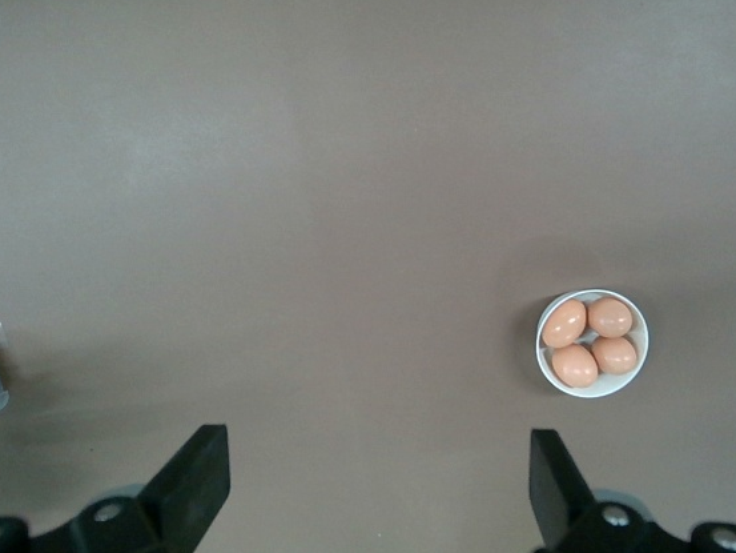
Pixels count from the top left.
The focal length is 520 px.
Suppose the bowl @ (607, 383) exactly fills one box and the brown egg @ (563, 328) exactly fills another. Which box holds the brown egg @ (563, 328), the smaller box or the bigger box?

the smaller box

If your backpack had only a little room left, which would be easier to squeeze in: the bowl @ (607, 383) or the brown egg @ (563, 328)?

the brown egg

